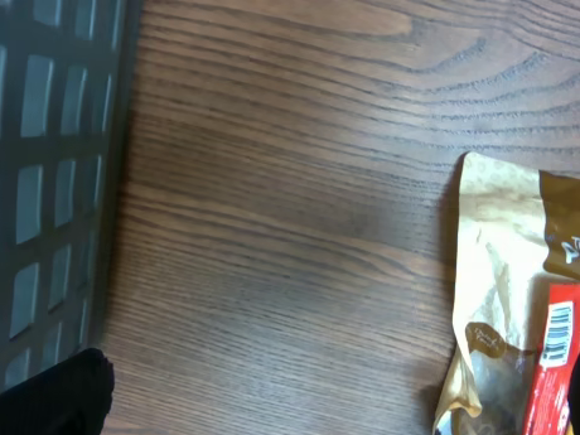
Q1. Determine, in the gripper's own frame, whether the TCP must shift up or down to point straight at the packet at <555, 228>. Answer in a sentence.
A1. Shift down.

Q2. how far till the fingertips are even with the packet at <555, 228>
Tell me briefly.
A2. Roughly 11.9cm ahead of the tips.

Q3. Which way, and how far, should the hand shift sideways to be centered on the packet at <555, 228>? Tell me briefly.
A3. Something like 11.6cm right.

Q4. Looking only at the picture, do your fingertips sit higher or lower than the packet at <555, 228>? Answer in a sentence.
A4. The fingertips are lower in the picture.

